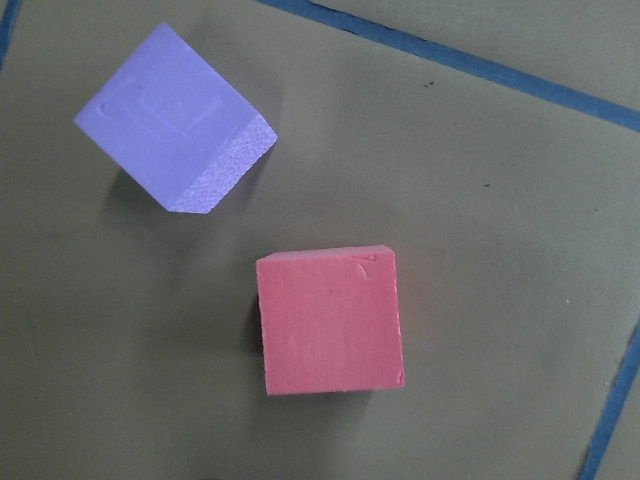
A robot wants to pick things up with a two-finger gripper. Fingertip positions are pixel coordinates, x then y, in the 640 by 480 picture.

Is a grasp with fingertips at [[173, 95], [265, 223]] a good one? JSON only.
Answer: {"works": false, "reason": "finger_hits_object"}

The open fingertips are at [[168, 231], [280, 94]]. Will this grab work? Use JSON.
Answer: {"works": true}

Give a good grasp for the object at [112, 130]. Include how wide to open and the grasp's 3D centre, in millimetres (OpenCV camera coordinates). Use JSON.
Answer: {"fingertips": [[135, 193], [248, 72]], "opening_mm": 83, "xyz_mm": [-65, -52, 231]}

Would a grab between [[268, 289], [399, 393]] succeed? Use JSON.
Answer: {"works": false, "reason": "finger_hits_object"}

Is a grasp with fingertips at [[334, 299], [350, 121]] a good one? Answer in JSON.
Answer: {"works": false, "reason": "finger_hits_object"}

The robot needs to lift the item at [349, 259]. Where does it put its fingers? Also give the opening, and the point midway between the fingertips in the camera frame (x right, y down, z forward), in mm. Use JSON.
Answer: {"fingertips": [[249, 316], [415, 305]], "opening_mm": 84, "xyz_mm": [5, 36, 233]}

